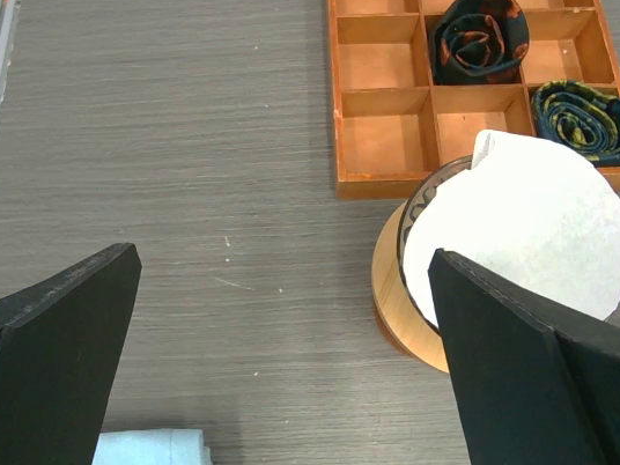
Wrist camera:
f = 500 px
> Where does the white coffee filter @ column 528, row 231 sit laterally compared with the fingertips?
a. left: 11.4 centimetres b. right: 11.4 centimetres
b.
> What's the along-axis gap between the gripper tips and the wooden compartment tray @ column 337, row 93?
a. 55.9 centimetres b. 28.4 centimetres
b.
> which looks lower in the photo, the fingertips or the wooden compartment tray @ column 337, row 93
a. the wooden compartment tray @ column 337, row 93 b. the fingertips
b.
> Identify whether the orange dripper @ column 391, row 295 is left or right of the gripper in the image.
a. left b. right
b.
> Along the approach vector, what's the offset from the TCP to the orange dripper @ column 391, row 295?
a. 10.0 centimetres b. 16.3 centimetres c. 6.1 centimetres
c.
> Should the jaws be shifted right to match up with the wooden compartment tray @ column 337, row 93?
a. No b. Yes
b.
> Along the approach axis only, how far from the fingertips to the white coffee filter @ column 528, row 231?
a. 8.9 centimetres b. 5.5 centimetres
b.
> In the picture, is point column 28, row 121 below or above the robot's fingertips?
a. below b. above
b.
